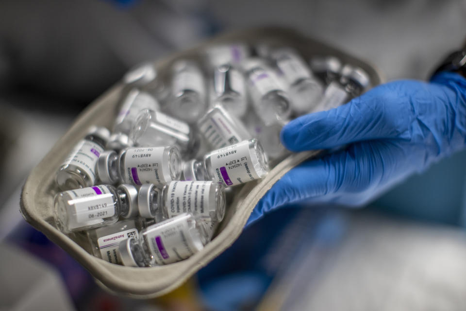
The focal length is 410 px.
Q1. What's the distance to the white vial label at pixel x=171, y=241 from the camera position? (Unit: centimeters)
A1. 21.0 centimeters.

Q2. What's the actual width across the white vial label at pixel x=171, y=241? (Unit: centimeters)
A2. My estimate is 2.3 centimeters.

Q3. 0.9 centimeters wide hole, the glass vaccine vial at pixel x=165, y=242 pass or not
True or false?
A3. false

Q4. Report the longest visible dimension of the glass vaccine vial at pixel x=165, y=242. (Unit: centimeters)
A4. Somewhere around 4.6 centimeters.

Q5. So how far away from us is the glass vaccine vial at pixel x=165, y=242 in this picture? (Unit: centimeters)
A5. The glass vaccine vial at pixel x=165, y=242 sits about 21.1 centimeters away.

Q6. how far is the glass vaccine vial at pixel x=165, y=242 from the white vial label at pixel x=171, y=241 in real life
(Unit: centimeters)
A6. Close to 0.3 centimeters.

